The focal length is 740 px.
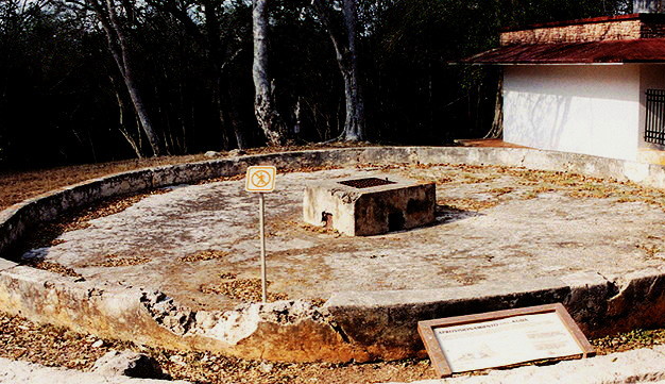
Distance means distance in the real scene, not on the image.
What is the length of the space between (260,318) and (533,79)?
1429 cm

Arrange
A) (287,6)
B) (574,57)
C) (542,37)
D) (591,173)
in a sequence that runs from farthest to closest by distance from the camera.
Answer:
(287,6)
(542,37)
(574,57)
(591,173)

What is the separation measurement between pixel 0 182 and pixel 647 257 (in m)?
11.5

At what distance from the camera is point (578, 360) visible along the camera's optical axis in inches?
180

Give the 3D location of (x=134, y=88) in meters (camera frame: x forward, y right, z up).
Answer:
(18.18, -4.77, 2.48)

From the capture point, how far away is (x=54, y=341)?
571 cm

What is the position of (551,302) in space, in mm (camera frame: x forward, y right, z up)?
(5282, 1584, -798)

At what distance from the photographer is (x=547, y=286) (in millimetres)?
5305

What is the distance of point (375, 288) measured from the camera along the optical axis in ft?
21.7

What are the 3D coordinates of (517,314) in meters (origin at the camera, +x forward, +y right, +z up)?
(5.06, 1.28, -0.84)

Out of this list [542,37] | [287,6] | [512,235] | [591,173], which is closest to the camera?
[512,235]

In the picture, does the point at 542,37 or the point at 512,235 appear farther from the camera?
the point at 542,37

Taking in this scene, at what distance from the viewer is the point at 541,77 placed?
17.6 metres

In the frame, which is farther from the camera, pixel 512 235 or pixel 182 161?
pixel 182 161

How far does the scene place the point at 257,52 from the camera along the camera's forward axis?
16.8 meters

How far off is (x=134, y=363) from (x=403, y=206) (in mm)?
4734

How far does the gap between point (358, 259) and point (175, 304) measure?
2.45 m

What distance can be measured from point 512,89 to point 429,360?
48.8ft

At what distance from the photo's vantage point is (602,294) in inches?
212

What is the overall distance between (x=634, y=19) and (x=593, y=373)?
38.2 feet

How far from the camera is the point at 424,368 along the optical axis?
5115mm

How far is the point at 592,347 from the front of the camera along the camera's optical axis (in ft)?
15.9

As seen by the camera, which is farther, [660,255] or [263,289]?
[660,255]
